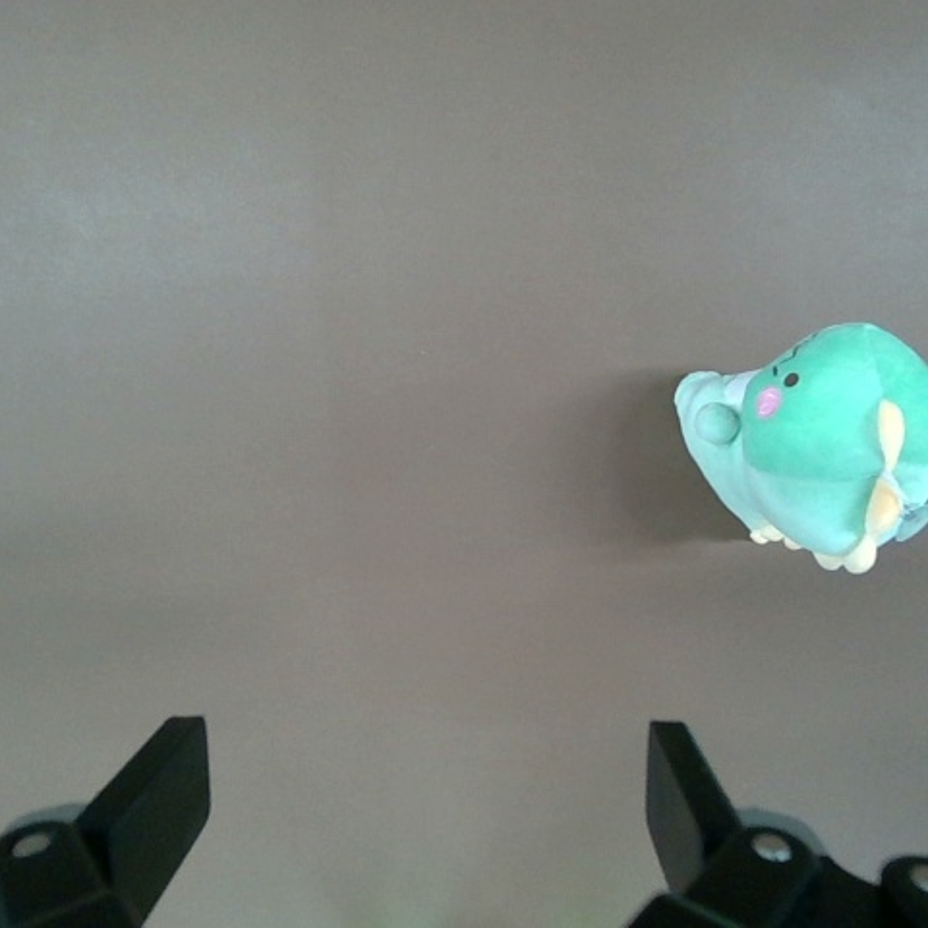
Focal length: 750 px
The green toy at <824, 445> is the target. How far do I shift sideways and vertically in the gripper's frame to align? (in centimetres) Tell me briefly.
Shift 18.7cm to the right and 4.5cm up.
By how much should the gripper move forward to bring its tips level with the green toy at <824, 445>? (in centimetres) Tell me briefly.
22.1cm ahead.
